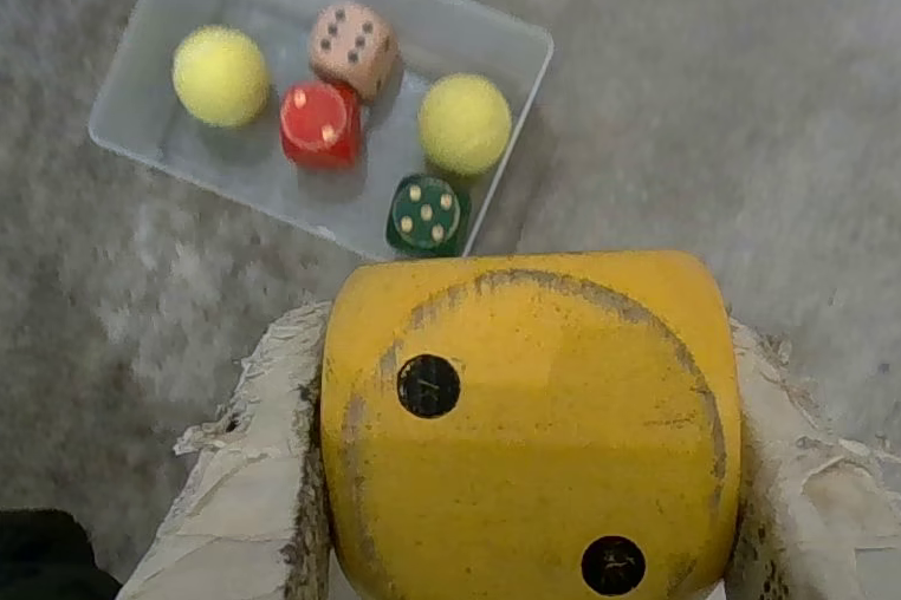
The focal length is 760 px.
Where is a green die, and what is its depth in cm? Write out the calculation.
Pixel: (430, 209)
Opposite edges: (390, 208), (469, 224)
Span in pixels = sqrt((469 - 390)**2 + (224 - 208)**2) = 81 px
Physical span ~ 5.4 cm
Distance from the camera = focal length * physical span / span in pixels = 760 * 5.4 / 81 = 50.7 cm
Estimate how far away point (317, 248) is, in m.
0.565
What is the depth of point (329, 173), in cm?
56.0
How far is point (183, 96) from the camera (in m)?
0.521
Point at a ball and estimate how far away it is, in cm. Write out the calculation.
Pixel: (462, 115)
Opposite edges: (465, 75), (465, 175)
Span in pixels = 175 - 75 = 100 px
Physical span ~ 6.5 cm
Distance from the camera = focal length * physical span / span in pixels = 760 * 6.5 / 100 = 49.4 cm
